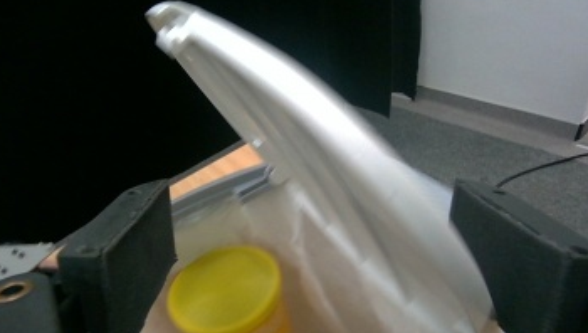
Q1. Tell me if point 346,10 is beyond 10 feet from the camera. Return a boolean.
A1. false

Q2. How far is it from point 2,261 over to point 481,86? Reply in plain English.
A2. Measured in 3D, the distance from point 2,261 to point 481,86 is 6.1 feet.

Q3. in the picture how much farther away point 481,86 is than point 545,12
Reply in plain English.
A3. The difference in camera distance, point 481,86 minus point 545,12, is 1.0 feet.

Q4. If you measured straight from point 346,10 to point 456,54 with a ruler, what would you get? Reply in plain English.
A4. The straight-line distance between point 346,10 and point 456,54 is 2.1 feet.

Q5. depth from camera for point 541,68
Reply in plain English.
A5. The estimated depth of point 541,68 from the camera is 4.9 feet.

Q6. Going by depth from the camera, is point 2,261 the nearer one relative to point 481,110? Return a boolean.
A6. true

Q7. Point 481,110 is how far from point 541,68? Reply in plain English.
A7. Point 481,110 lies at a distance from point 541,68 of about 1.0 feet.

